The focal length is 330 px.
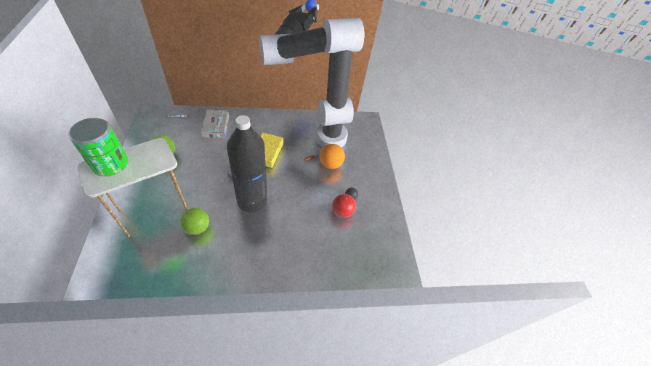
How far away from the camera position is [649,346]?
1577mm

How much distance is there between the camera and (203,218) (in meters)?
0.855

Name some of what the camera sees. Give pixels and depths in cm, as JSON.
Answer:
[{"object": "can", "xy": [99, 146], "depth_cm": 66.1}, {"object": "bottle", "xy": [248, 166], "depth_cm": 78.5}, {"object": "box", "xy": [215, 123], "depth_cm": 110.0}]

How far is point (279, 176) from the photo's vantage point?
1.033m

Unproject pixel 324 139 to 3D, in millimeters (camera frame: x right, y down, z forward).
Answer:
(-4, -146, 1104)

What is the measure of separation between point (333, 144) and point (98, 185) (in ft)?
2.033

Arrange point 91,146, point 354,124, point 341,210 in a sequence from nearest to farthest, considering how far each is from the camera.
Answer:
point 91,146
point 341,210
point 354,124

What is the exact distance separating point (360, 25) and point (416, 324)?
0.735m

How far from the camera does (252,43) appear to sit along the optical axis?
135.4cm

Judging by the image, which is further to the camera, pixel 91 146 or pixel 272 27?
pixel 272 27

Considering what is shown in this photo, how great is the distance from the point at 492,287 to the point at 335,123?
2.431ft

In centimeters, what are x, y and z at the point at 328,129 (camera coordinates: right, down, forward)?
(0.8, -17.5, 108.7)

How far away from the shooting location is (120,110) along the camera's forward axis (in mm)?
2124

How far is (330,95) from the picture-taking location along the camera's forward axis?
0.997m

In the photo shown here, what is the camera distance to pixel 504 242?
184.2 centimetres

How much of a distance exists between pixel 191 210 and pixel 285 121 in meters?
0.483

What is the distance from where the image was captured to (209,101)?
156.9 cm

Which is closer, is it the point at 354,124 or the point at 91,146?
the point at 91,146
